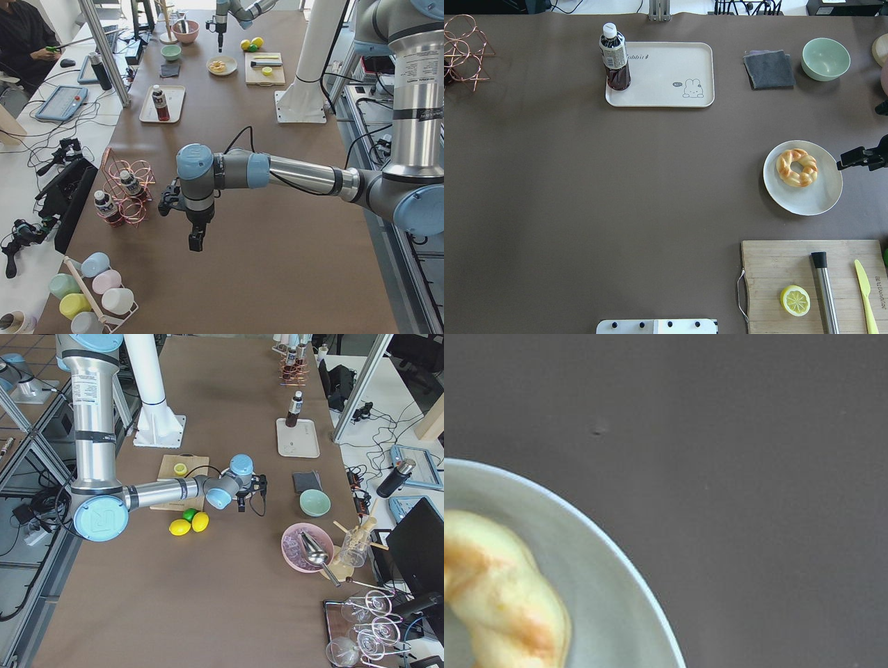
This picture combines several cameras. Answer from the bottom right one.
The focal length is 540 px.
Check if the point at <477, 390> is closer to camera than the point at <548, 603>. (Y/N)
N
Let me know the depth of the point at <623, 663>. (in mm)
roughly 200 millimetres
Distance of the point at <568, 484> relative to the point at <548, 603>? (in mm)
roughly 47 millimetres
